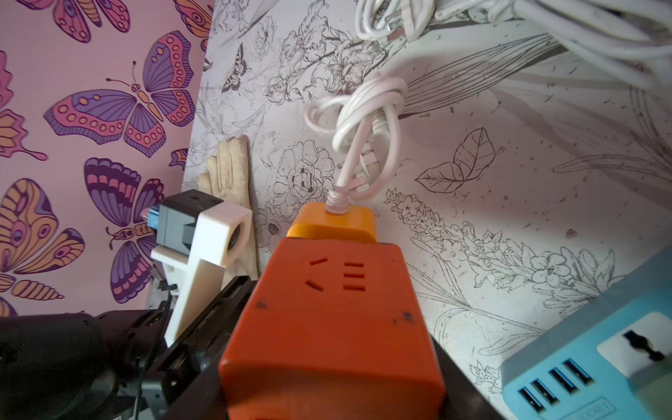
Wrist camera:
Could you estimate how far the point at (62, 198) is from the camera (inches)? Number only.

17.8

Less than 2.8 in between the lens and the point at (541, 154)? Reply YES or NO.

NO

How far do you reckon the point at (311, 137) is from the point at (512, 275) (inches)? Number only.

9.8

